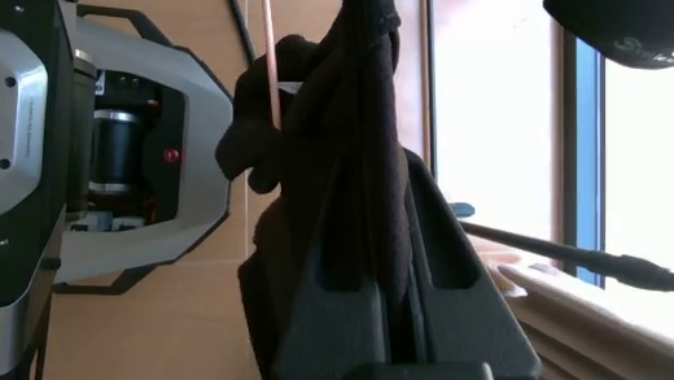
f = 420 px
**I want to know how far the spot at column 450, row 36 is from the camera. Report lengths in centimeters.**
114.9 cm.

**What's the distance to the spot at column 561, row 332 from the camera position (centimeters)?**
96.1 cm.

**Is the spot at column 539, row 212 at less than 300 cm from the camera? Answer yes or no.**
Yes.

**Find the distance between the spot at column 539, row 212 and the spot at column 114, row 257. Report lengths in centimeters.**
113.2 cm.

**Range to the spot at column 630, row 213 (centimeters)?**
123.9 cm.

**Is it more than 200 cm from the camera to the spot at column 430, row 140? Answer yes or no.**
No.

